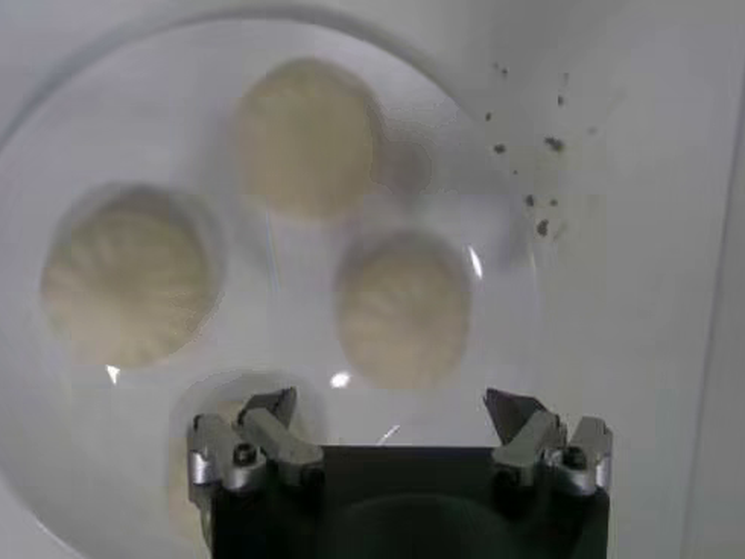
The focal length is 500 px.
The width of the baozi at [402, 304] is 8.7 cm.
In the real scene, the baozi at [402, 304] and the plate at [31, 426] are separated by 21.9 cm, point to point.
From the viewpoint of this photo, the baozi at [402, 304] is 31.3 cm away.
